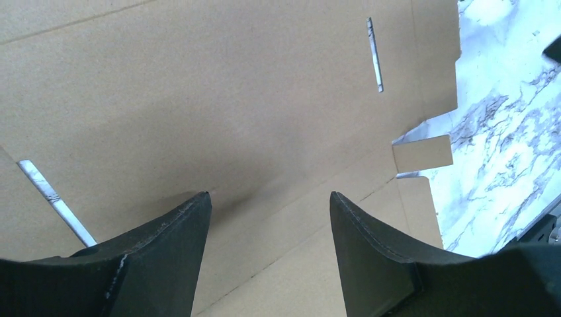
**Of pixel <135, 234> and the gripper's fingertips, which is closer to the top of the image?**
The gripper's fingertips are nearer the top of the image than pixel <135, 234>.

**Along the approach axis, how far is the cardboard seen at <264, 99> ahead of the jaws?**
5.0 cm from the fingertips.

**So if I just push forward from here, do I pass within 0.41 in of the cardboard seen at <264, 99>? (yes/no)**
no

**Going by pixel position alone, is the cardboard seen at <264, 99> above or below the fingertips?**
In the picture, the cardboard seen at <264, 99> is above the fingertips.

